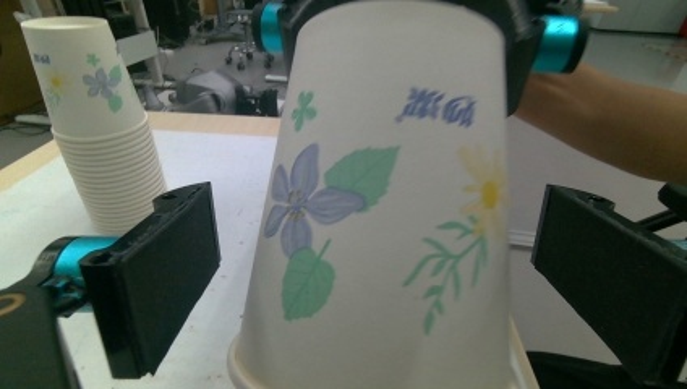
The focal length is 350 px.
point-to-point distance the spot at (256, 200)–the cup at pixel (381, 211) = 0.339 m
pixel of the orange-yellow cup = Not visible
